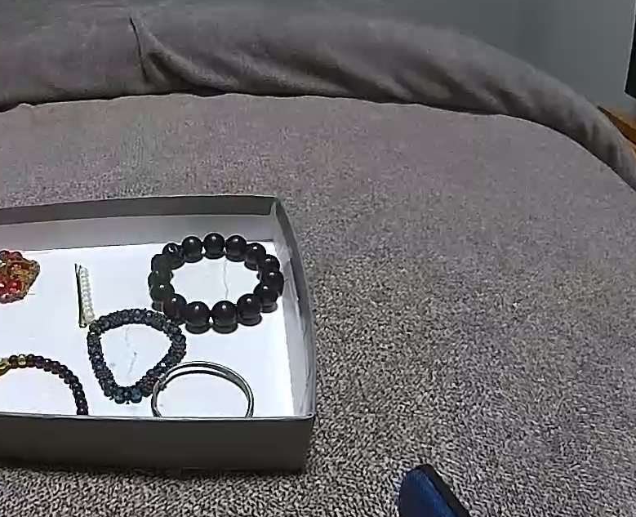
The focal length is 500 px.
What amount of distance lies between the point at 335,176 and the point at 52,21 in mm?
702

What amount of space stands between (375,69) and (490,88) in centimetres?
17.6

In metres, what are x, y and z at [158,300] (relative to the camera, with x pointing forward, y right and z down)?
(0.279, -0.092, 0.024)

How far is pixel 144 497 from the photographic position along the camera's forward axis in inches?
7.02

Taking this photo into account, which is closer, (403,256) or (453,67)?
(403,256)

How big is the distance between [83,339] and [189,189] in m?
0.196

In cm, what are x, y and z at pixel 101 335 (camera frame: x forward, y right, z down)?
(25.8, -11.9, 4.1)

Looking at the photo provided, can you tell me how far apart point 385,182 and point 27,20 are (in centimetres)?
90.8

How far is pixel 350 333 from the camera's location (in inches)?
11.02

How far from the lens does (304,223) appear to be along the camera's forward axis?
1.254ft

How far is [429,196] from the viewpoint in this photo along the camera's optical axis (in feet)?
1.471

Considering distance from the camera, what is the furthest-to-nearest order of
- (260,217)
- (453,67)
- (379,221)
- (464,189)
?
(453,67) → (464,189) → (379,221) → (260,217)

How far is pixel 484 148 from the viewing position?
0.588m

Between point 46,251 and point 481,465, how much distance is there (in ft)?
1.026

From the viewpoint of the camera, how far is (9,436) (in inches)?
6.65

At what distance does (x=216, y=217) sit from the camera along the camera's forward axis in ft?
1.114

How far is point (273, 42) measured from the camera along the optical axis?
0.686 m

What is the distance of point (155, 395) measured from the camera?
223 millimetres

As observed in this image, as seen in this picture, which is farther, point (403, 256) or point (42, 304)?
point (403, 256)

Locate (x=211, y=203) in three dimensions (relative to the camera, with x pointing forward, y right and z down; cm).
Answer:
(33.7, -7.2, -3.8)

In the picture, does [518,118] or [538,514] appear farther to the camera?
[518,118]

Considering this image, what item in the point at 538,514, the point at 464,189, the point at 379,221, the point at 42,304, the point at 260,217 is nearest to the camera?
the point at 538,514

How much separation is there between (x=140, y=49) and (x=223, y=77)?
0.435ft
